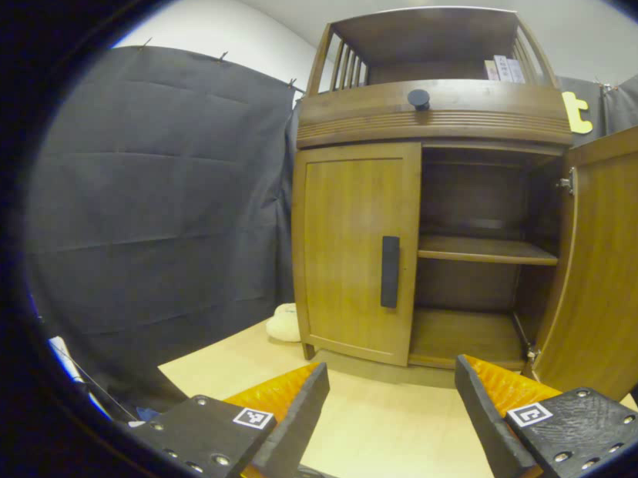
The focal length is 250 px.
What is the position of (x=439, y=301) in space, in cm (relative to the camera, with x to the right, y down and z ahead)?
(42.7, 26.5, 79.2)

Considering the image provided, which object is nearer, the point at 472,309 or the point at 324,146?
the point at 324,146

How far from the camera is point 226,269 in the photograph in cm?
134.0

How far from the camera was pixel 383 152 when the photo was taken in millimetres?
446

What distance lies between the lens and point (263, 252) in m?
1.52

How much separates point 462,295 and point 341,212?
0.59 metres

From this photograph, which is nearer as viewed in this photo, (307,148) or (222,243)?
(307,148)

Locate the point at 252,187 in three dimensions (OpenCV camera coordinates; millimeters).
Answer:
(-420, -348, 1450)

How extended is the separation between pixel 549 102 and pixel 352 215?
503mm

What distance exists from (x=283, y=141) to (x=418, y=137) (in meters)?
1.38

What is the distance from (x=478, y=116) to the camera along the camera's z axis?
33.4 centimetres

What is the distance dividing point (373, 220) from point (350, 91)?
33.9 cm

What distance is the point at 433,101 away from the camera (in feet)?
1.22

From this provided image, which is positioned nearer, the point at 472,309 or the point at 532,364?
the point at 532,364

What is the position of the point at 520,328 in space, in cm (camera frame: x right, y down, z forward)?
(55.4, 30.5, 48.6)

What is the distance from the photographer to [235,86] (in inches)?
48.62

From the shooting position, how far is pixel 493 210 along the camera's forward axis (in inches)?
25.38

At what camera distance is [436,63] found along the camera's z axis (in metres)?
0.64

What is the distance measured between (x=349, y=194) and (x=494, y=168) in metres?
0.53

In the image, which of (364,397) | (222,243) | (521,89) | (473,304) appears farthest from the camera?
(222,243)

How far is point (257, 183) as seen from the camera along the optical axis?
1479mm

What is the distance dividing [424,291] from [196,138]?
1400mm

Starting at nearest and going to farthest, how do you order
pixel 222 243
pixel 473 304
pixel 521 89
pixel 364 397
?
pixel 521 89, pixel 364 397, pixel 473 304, pixel 222 243
